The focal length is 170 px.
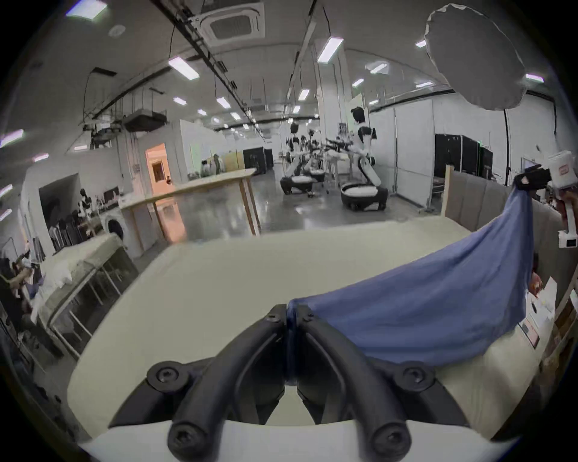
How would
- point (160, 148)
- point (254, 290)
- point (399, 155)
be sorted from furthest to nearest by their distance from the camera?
point (160, 148) → point (399, 155) → point (254, 290)

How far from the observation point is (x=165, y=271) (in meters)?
0.71

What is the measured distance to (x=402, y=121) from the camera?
2208 millimetres

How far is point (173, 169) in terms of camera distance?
18.197 feet

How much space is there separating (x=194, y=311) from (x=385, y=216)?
2.46 m

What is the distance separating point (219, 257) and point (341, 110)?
5.95 metres

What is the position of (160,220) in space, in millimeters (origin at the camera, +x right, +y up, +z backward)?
(-2026, 175, -2196)

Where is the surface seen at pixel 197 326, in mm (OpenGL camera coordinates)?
(-287, -295, -430)

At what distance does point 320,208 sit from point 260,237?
77.90 inches

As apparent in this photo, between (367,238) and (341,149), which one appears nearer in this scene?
(367,238)

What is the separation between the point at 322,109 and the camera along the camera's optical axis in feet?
15.49

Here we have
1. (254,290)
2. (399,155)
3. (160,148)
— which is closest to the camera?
(254,290)

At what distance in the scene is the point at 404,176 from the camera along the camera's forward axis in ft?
8.62

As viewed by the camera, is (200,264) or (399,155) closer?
(200,264)

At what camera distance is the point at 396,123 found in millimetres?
2379

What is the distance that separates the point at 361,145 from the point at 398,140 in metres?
1.24

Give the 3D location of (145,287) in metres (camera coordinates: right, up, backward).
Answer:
(-0.678, -0.266, -0.594)

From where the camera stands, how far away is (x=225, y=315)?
1.552 feet

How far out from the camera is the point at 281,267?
68.1cm

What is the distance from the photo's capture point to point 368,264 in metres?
0.63

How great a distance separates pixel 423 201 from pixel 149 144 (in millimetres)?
8947

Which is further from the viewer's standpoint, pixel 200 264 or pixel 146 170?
pixel 146 170

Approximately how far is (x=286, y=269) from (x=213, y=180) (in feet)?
4.53
